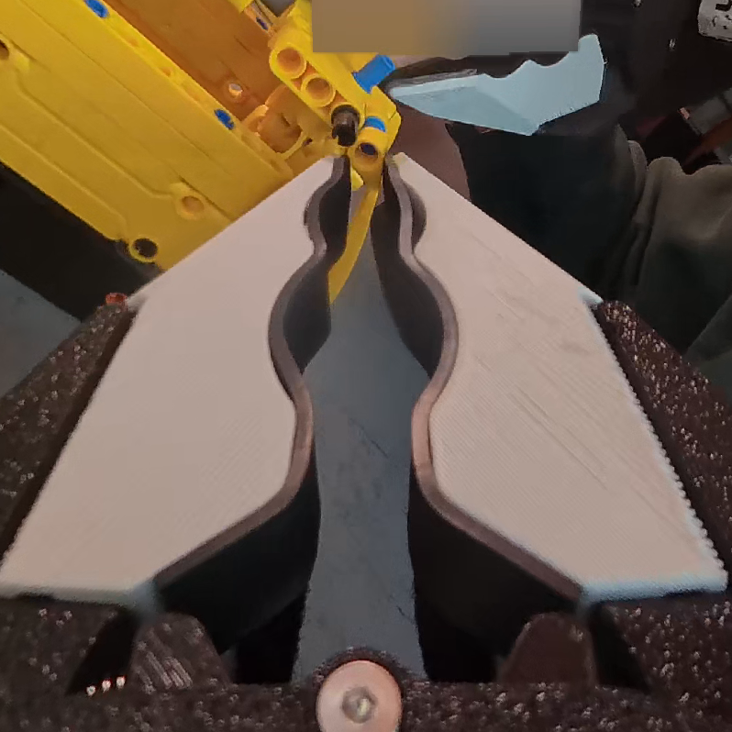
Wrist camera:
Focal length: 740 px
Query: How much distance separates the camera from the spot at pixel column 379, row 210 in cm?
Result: 14.3 cm.
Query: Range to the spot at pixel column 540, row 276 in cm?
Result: 10.1 cm.
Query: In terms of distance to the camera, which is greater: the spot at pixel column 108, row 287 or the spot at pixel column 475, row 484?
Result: The spot at pixel column 108, row 287.
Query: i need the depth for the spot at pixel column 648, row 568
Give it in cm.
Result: 6.9 cm.
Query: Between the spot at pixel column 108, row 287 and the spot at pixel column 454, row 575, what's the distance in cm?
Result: 13.4 cm.
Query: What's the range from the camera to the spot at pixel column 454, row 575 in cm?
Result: 7.7 cm.
